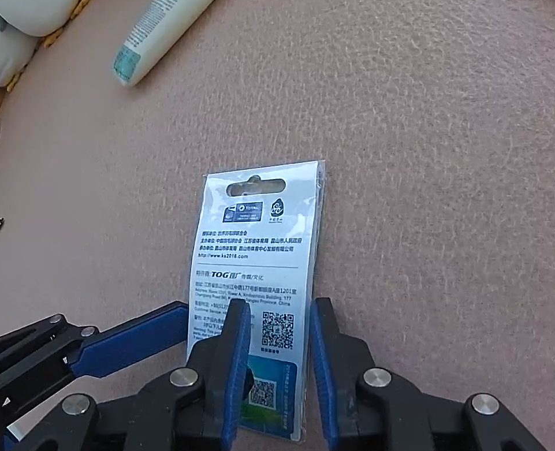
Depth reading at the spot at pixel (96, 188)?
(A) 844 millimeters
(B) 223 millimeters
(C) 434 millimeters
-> B
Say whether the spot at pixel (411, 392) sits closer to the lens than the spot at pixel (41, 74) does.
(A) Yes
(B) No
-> A
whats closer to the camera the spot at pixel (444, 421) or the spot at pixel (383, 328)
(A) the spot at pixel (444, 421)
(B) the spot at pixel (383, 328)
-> A
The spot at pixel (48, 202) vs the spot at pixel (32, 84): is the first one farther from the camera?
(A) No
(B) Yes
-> A
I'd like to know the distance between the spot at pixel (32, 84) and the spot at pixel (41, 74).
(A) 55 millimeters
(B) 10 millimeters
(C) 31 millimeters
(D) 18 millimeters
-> C
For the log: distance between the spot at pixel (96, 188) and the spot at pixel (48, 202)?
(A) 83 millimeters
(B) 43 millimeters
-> A
